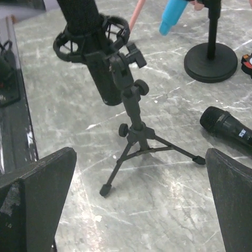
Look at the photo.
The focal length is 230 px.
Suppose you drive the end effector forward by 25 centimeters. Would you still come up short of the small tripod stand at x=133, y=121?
No.
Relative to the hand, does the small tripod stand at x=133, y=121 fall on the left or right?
Left.
